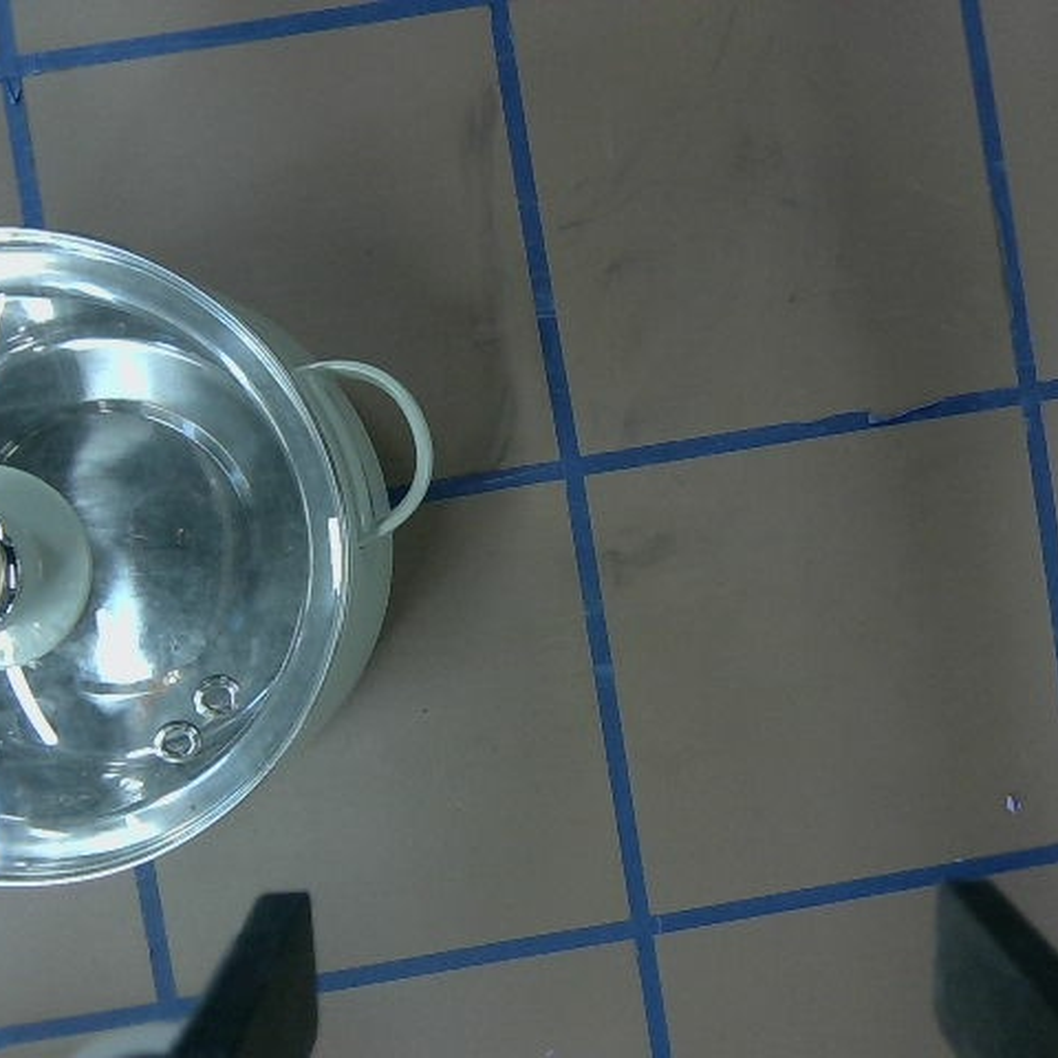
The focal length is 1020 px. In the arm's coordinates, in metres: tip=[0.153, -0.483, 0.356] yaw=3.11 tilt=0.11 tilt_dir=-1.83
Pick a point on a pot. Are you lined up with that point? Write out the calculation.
Pot: at (111, 523)
Going straight down, the gripper lands at: (550, 655)
Offset right in the image ≈ -0.187 m
Offset up in the image ≈ 0.068 m
Image right, in the arm's axes = (cos(yaw), sin(yaw)) = (cos(3.11), sin(3.11)) = (-1.000, 0.032)
Image up, in the arm's axes = (-sin(yaw), cos(yaw)) = (-0.032, -1.000)
Move = offset right × image right + offset up × image up = -0.187 × (-1.000, 0.032) + 0.068 × (-0.032, -1.000) = (0.185, -0.074) m
New position = tip + move = (0.153, -0.483) + (0.185, -0.074) = (0.338, -0.557) m
Distance to move = √(0.185² + (-0.074)²) = 0.199 m
Lined up (within 0.02 m)? 0.199 ≥ 0.02, so no
